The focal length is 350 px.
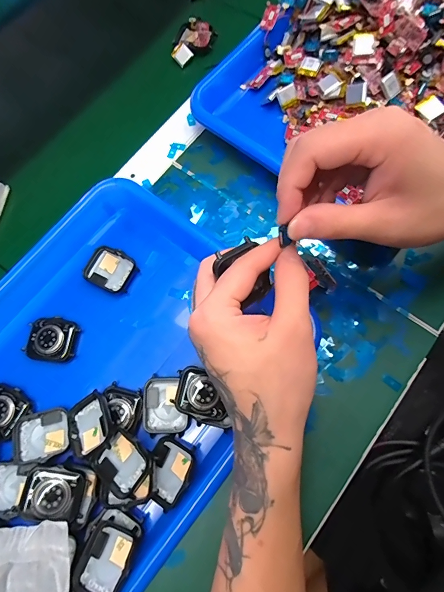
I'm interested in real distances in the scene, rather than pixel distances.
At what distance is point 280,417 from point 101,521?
17.7 centimetres

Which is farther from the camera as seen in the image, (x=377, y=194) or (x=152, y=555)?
(x=152, y=555)

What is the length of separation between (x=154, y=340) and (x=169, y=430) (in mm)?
77

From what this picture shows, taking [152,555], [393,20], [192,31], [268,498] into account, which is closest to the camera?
[268,498]

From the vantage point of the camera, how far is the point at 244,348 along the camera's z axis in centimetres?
19.0

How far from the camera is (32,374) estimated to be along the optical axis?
30.5cm

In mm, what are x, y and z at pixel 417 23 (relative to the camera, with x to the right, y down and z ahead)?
(164, -228, 291)

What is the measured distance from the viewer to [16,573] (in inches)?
8.98

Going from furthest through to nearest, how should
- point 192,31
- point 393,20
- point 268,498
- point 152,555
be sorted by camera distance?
point 192,31, point 393,20, point 152,555, point 268,498

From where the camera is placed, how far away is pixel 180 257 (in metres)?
0.33

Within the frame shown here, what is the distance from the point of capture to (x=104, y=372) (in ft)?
0.99

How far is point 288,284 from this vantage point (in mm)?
208

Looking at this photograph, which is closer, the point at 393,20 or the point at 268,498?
the point at 268,498

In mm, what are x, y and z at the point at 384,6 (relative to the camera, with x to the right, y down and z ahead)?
(140, -249, 298)

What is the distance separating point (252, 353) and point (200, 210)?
0.20 metres

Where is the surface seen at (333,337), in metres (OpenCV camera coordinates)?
(0.097, 0.036, 0.302)

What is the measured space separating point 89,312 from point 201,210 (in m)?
0.14

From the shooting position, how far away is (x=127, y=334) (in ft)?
1.03

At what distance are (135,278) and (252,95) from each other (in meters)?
0.23

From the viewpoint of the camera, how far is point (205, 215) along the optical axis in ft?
1.12

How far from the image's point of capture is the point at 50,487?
0.26 metres

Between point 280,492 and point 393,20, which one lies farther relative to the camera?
point 393,20

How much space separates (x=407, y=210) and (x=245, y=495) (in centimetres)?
18.1
